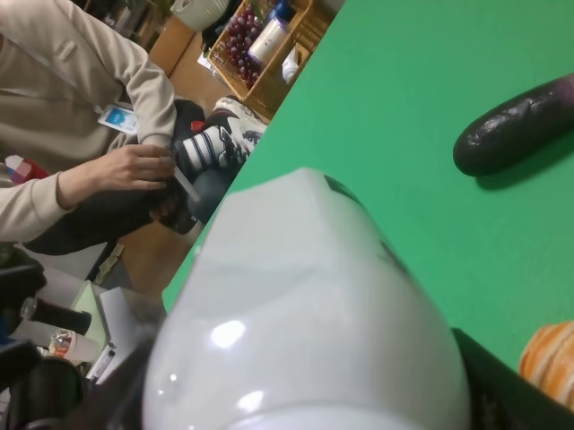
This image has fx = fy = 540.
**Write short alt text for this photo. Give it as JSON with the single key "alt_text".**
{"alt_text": "Tilted view of a green tabletop with a dark purple vegetable and a partly visible orange item, a large white object in the foreground, and a person in a beige sweatshirt at the left."}

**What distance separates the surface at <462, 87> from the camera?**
50.4 centimetres

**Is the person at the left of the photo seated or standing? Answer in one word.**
Seated

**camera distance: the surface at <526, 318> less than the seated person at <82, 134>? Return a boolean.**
True

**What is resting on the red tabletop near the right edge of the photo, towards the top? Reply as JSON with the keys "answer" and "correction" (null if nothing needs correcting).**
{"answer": "a dark purple eggplant", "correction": "the tabletop is green, not red"}

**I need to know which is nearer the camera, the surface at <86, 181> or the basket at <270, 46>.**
The surface at <86, 181>

